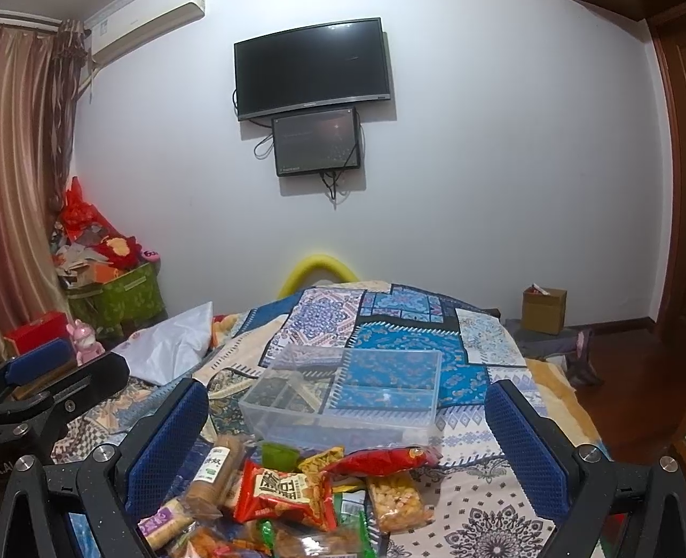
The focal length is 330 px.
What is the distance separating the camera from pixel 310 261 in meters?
1.638

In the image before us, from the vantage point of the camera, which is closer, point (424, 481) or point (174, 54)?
point (424, 481)

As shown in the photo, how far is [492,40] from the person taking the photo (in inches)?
47.14

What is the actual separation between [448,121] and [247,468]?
1543mm

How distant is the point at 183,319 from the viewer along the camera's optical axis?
1.097 metres

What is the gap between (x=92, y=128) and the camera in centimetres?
155.0

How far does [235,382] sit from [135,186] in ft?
5.425

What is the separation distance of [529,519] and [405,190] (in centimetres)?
143.3

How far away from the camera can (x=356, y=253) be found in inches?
63.65

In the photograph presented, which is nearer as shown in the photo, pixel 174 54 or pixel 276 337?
pixel 276 337

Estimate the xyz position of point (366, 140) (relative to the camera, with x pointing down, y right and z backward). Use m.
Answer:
(-0.646, 0.108, -1.446)

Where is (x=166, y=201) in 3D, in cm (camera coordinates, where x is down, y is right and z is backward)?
(-44.7, -99.3, -164.6)

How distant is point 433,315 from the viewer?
73.5 centimetres

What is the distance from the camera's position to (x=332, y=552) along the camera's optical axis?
0.209 meters

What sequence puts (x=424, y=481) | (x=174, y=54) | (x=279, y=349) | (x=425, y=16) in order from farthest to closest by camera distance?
(x=174, y=54), (x=425, y=16), (x=279, y=349), (x=424, y=481)

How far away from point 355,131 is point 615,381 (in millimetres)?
1760

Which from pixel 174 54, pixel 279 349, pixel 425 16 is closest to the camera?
pixel 279 349

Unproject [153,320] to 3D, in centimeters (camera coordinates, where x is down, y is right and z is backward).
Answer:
(23.4, -111.6, -170.9)

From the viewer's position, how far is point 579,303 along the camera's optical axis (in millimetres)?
1532

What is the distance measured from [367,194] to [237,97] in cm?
80.4

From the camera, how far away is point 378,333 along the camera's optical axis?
0.676 m

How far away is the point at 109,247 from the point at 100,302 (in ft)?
1.056

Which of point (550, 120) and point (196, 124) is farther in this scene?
point (196, 124)
